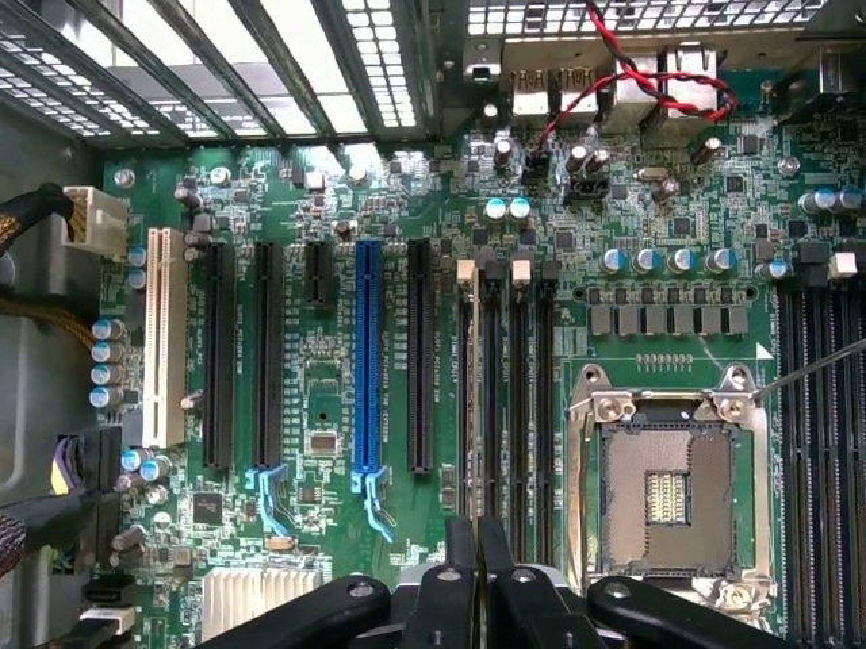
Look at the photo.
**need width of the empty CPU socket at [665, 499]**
4.8 cm

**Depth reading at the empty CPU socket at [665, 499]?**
20.5 cm

